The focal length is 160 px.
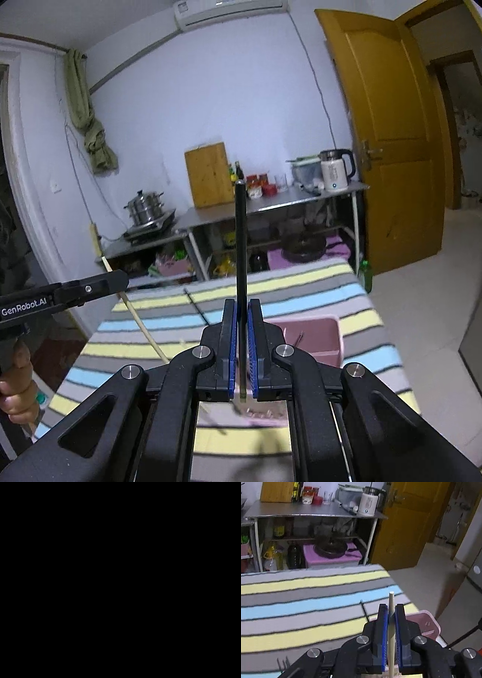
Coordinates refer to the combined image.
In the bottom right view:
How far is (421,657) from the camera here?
0.228 ft

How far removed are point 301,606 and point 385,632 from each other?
0.42m

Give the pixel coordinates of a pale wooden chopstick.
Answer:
[390,601]

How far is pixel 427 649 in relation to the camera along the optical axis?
0.227 ft

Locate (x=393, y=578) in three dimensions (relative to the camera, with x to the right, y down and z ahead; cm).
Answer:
(38.1, -2.0, 189.5)

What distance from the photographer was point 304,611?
0.44 m

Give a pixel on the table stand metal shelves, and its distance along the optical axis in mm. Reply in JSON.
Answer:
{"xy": [311, 514], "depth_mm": 1056}

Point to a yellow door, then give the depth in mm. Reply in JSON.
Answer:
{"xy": [424, 490], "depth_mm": 1399}

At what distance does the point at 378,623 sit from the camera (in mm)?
96

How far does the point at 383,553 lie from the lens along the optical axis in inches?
68.62

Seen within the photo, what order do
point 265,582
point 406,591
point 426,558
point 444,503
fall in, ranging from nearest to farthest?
point 265,582 < point 406,591 < point 426,558 < point 444,503

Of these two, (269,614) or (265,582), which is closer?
(269,614)

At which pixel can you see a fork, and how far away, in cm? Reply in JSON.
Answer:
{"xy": [285, 663], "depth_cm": 30.9}

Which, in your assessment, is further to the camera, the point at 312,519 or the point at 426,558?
the point at 426,558

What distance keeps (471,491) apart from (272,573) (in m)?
3.89

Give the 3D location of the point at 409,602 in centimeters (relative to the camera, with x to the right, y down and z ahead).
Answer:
(17.1, 8.3, 55.2)

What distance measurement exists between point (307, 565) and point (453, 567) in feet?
8.03

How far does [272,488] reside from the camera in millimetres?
1079

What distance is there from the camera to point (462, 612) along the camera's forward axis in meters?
1.04

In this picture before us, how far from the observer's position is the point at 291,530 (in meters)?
1.37

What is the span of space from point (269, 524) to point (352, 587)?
3.738 ft
